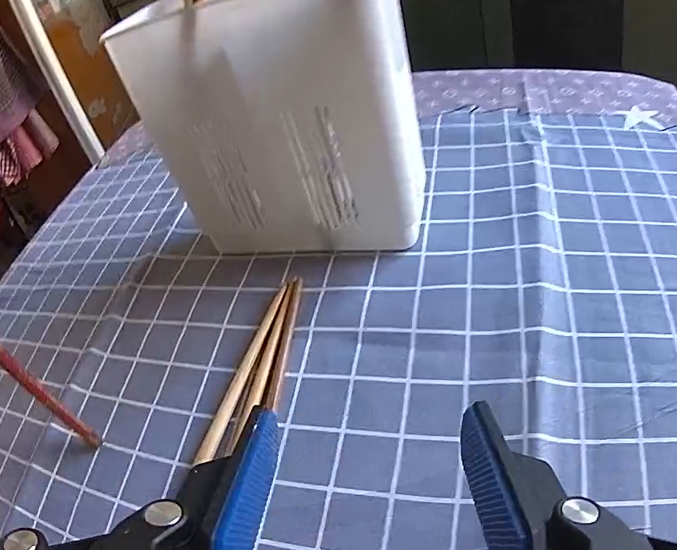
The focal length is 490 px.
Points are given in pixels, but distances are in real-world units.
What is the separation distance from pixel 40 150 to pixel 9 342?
1.147 metres

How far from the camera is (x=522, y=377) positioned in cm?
19.8

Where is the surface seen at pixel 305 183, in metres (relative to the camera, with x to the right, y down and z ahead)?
(-0.017, -0.047, 0.248)

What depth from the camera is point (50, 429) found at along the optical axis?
241 mm

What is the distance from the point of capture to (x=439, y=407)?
20.1 cm

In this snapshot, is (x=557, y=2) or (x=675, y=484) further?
(x=557, y=2)

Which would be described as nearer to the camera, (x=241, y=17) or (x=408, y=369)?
(x=241, y=17)

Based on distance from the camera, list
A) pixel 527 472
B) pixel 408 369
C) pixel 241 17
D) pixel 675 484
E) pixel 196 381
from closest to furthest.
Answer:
1. pixel 527 472
2. pixel 675 484
3. pixel 241 17
4. pixel 408 369
5. pixel 196 381

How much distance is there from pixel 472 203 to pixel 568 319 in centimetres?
10.2

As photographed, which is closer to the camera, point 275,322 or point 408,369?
point 408,369

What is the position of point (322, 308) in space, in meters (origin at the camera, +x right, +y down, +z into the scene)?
(-0.008, 0.017, 0.256)

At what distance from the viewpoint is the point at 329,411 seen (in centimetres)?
21.3

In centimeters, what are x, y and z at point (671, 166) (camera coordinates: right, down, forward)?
(22.3, -7.7, 27.2)

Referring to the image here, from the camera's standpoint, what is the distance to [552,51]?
1196 millimetres

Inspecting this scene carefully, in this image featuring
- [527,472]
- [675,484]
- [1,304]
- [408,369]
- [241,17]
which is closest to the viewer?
[527,472]

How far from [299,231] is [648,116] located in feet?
0.937

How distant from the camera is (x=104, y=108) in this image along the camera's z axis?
1.303 meters

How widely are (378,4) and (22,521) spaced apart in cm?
30.5

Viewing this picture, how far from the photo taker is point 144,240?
350mm

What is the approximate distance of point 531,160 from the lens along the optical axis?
30.3 centimetres

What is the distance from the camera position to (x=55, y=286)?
1.120 ft

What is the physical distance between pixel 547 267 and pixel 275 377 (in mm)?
147

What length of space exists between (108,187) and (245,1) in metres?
0.318
